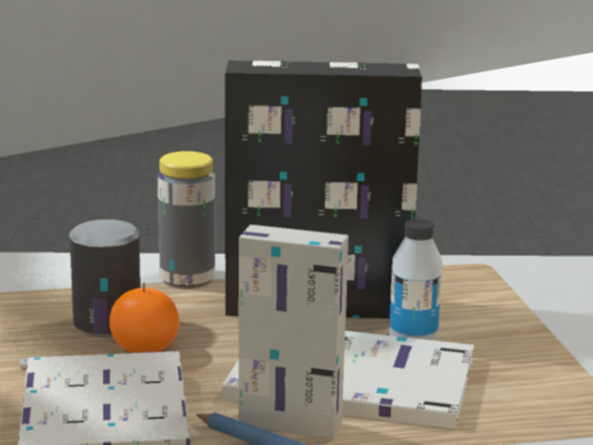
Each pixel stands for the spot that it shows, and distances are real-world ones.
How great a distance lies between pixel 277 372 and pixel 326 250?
131 mm

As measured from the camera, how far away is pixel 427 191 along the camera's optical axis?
461.9cm

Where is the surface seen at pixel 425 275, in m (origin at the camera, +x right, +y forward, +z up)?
(0.134, 1.411, -0.055)

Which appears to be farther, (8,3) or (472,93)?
(472,93)

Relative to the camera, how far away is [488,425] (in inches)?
50.52

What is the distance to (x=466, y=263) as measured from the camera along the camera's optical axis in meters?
1.674

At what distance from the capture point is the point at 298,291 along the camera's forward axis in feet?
3.973

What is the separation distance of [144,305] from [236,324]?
5.63 inches

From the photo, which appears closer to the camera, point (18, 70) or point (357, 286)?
point (357, 286)

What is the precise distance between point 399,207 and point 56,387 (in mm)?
423

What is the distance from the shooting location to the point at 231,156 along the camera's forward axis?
144.7cm

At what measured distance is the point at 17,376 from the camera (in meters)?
1.361

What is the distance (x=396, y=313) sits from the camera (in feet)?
4.715

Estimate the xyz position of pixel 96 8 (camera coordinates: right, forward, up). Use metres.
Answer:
(-0.729, 4.965, 0.780)

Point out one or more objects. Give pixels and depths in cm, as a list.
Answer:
- box [292, 330]: 122.5 cm
- jar [186, 219]: 155.0 cm

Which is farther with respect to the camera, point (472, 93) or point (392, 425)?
point (472, 93)

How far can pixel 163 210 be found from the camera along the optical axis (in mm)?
1559

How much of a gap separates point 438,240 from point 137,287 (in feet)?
9.136
